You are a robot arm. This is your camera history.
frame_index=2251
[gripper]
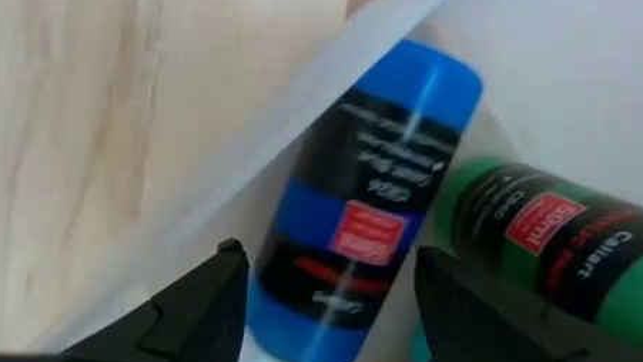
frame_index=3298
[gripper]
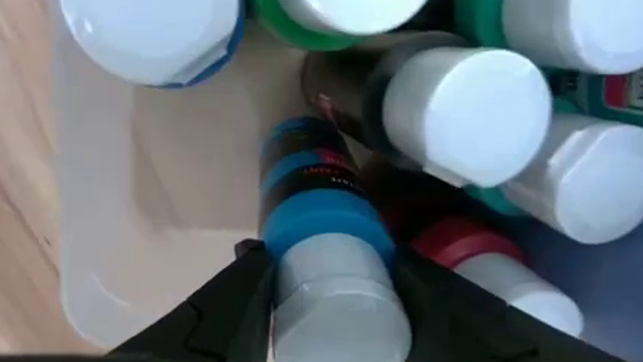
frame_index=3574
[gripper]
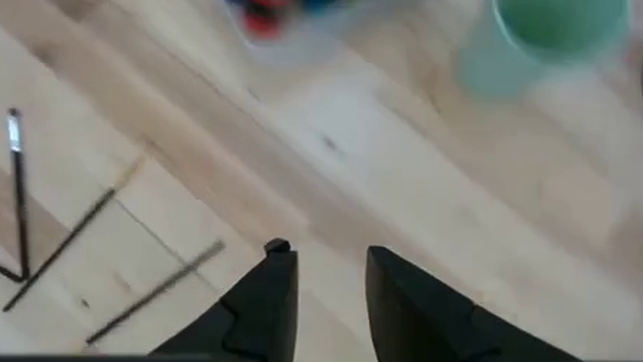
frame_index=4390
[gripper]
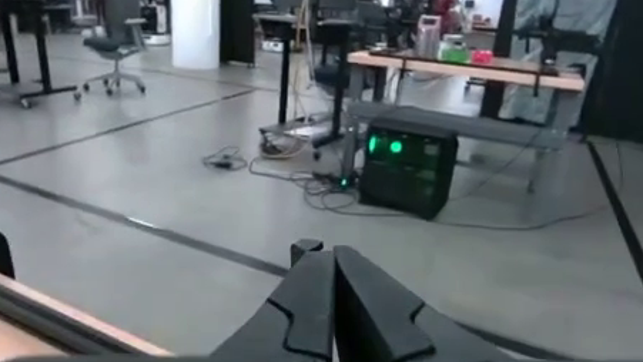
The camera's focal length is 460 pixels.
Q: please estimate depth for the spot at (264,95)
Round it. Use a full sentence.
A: The distance from the camera to the spot at (264,95) is 5.20 meters.
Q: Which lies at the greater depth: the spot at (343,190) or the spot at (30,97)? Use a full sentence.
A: Between the spot at (343,190) and the spot at (30,97), the object deeper in the scene is the spot at (30,97).
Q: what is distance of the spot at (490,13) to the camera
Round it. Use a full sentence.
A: The estimated depth of the spot at (490,13) from the camera is 5.16 meters.
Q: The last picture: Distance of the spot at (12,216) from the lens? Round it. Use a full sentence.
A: The range from the camera to the spot at (12,216) is 2.30 meters.
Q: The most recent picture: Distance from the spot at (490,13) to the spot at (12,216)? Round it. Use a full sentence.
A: In the real scene, the spot at (12,216) and the spot at (490,13) are separated by 4.89 meters, point to point.
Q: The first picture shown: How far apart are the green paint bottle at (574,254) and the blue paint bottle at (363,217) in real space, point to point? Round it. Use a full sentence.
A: Between the green paint bottle at (574,254) and the blue paint bottle at (363,217), the distance is 0.04 meters.
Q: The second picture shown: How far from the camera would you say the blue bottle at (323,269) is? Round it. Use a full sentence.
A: The depth at the blue bottle at (323,269) is 0.09 meters.
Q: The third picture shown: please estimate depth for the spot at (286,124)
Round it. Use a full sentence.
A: Relative to the camera, the spot at (286,124) sits at a depth of 0.38 meters.
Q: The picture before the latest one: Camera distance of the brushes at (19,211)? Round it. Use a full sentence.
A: As far as I can tell, the brushes at (19,211) are 0.36 meters from the camera.
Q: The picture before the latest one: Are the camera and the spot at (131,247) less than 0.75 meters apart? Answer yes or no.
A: Yes
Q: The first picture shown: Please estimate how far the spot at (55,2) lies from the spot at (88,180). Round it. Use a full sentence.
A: The real-world distance between the spot at (55,2) and the spot at (88,180) is approximately 0.03 meters.
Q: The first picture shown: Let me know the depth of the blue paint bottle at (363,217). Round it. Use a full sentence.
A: Measured from the camera, the blue paint bottle at (363,217) is 0.10 meters away.
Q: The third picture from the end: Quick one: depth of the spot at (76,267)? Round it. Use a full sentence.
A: The distance from the camera to the spot at (76,267) comes out to 0.18 meters.
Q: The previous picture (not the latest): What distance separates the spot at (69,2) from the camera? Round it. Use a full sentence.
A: In camera coordinates, the spot at (69,2) has a depth of 0.39 meters.
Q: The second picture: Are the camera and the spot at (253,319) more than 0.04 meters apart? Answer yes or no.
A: Yes
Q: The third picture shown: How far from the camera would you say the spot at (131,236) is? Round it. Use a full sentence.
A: From the lens, the spot at (131,236) is about 0.36 meters away.
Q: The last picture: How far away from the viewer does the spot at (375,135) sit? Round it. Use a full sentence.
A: The camera sees the spot at (375,135) at a depth of 2.79 meters.
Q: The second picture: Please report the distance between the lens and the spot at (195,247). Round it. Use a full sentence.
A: The camera sees the spot at (195,247) at a depth of 0.19 meters.
